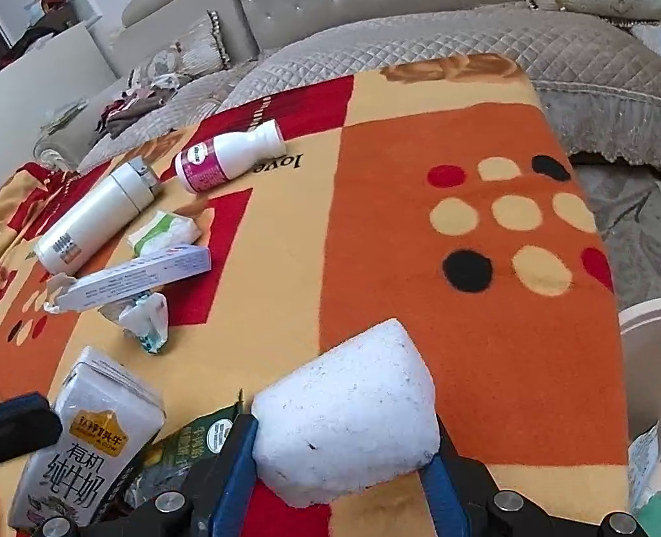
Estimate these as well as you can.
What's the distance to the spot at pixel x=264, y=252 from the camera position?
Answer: 28.7 centimeters
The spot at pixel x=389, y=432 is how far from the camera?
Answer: 8.8 centimeters
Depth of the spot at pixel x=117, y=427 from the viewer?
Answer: 14.7 centimeters
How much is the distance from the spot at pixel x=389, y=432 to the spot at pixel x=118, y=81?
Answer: 235.6 centimeters
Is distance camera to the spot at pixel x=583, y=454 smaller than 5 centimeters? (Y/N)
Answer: N
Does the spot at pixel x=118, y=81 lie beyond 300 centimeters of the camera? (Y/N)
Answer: N
